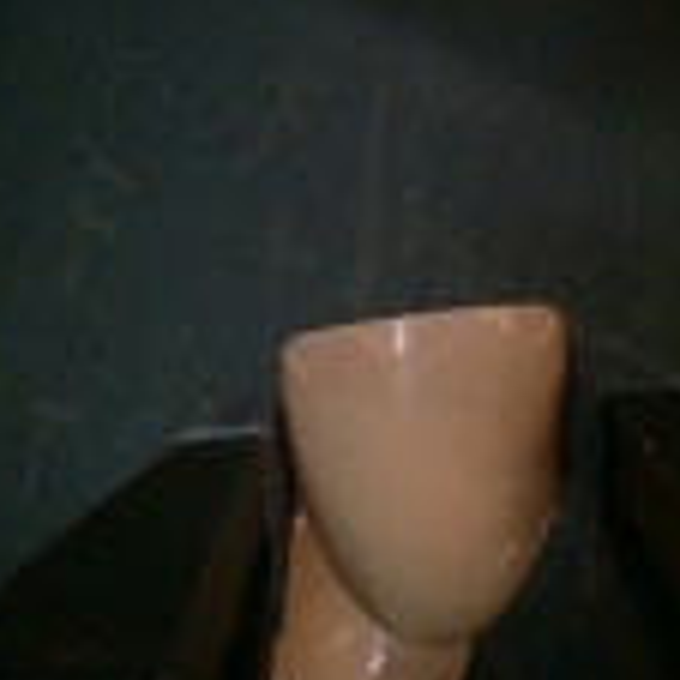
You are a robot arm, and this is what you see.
A string stretched from point 508,123 to point 418,279 would measure 4.3 centimetres.
A string stretched from point 646,255 to point 436,75 would measure 6.8 centimetres.
A string stretched from point 400,75 to point 544,51 would measure 4.1 centimetres.
Looking through the camera, point 544,51 is about 25.8 centimetres away.
